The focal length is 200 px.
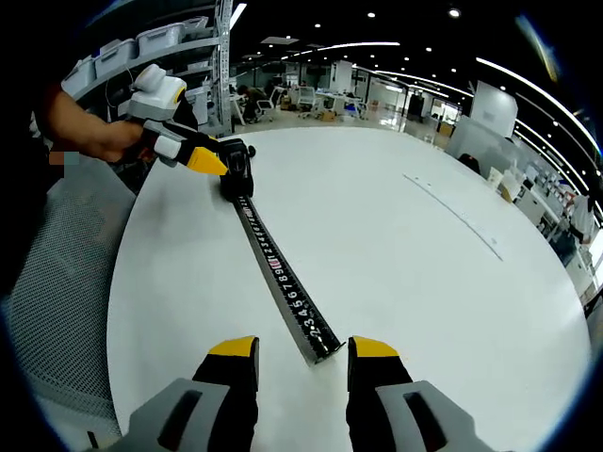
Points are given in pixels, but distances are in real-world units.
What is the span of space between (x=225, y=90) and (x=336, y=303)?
1090mm

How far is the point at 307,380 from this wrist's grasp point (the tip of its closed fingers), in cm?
4.7

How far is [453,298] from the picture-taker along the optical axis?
182 millimetres

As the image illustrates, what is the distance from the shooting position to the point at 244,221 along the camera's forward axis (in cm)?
24.5

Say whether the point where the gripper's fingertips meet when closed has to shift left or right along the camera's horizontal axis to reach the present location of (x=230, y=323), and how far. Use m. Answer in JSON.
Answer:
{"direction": "left", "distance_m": 0.068}

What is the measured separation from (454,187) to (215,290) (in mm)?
571

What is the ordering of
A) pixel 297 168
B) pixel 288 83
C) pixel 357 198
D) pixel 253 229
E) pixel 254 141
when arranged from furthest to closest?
pixel 288 83
pixel 254 141
pixel 297 168
pixel 357 198
pixel 253 229

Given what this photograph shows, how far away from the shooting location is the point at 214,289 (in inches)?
7.00

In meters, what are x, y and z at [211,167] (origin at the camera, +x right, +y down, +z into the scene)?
(-0.100, -0.079, 0.189)

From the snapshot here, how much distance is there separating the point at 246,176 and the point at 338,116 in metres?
4.40

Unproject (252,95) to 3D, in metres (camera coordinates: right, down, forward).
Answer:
(-1.003, -2.862, 3.094)

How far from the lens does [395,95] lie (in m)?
3.90

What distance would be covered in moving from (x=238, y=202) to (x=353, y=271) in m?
0.18

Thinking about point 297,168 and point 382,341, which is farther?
point 297,168

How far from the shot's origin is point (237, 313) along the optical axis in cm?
16.3

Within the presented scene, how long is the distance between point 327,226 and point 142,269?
0.24m

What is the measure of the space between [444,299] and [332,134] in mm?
583

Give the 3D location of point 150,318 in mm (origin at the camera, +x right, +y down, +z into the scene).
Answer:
(-152, 78, 143)

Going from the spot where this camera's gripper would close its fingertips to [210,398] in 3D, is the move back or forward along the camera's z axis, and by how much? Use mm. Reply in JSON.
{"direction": "back", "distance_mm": 78}

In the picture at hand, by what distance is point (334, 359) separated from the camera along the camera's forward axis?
14.0 cm

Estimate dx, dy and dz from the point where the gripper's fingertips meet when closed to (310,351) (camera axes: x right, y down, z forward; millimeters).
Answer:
(1, 26, 15)

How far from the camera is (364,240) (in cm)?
23.9

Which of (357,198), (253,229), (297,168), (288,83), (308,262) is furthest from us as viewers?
(288,83)

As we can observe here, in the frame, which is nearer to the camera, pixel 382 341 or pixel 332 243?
pixel 382 341

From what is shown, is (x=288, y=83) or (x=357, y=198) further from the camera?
(x=288, y=83)

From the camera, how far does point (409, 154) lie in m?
0.53

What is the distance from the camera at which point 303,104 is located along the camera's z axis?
3.78 metres
